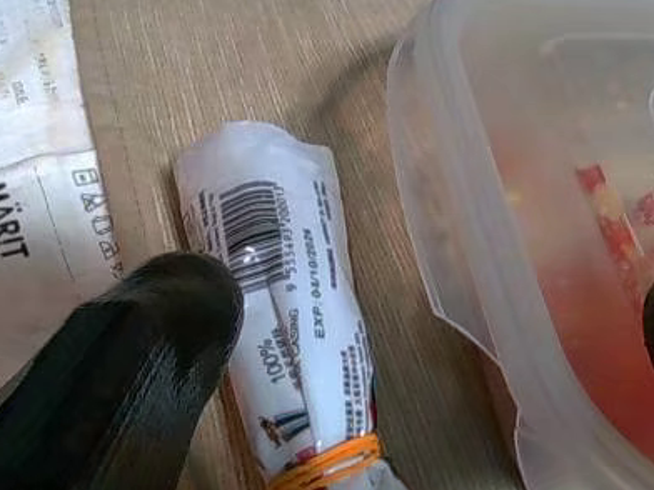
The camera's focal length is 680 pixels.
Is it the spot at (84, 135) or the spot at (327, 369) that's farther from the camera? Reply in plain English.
Farther: the spot at (84, 135)

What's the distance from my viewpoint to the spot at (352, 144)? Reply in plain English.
I'd say 8.1 inches.

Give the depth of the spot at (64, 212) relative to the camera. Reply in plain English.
That's 7.3 inches.

